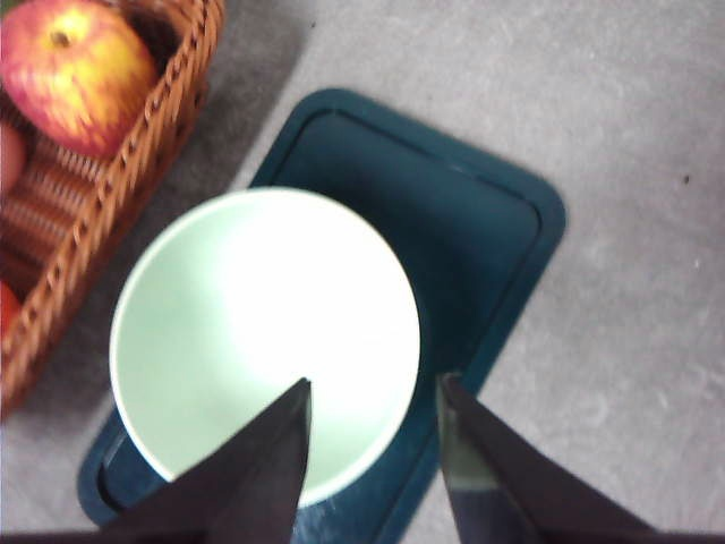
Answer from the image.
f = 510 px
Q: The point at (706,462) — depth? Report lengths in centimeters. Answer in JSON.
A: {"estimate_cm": 23.9}
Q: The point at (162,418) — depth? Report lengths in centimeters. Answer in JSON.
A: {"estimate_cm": 22.8}
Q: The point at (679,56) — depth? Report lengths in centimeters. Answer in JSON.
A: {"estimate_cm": 27.0}
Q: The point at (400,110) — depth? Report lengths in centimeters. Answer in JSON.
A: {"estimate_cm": 28.6}
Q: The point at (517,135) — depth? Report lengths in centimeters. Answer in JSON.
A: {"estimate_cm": 27.5}
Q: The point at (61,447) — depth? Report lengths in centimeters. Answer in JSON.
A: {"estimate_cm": 28.3}
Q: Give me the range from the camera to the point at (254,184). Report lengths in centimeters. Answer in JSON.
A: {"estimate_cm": 28.6}
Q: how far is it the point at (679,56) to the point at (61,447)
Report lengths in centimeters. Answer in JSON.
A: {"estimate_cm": 39.3}
